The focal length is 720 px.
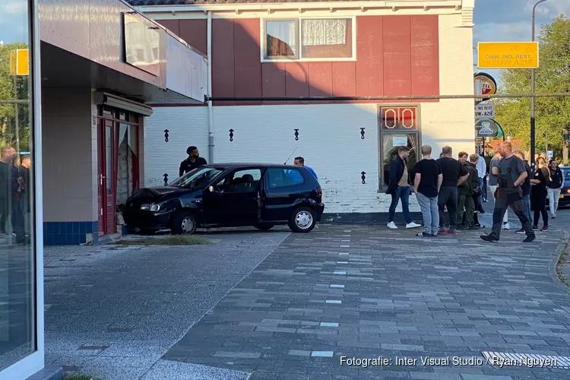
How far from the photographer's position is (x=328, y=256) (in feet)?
36.2

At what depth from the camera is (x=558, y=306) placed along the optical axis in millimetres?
7586

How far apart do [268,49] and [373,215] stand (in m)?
4.98

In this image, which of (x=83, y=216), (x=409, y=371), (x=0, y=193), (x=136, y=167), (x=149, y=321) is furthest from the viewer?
(x=136, y=167)

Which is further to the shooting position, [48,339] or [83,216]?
[83,216]

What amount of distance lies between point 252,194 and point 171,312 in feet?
24.2

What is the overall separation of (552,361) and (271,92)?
13.5m

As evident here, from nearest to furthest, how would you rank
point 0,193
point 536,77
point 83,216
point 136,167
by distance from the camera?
point 0,193
point 83,216
point 136,167
point 536,77

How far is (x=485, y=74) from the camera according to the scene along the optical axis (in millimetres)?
21516

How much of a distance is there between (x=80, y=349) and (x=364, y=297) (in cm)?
332

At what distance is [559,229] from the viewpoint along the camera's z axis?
1625 centimetres

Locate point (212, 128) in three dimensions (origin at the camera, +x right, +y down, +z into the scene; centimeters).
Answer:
(-184, -157, 1827)

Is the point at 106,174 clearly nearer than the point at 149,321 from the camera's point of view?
No

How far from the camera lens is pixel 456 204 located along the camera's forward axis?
14906 millimetres

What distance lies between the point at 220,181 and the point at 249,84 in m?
4.94

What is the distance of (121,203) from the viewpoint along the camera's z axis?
14.3m

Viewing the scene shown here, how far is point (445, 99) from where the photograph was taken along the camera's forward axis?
17812mm

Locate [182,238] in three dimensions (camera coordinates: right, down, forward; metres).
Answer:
(-1.77, 0.83, 12.43)

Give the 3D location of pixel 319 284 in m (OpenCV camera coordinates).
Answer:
(0.41, 1.12, 8.53)

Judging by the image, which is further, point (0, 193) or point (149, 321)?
point (149, 321)

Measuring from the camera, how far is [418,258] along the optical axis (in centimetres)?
1102

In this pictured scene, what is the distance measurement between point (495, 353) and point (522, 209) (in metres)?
7.75

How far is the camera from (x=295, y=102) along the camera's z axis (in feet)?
59.5
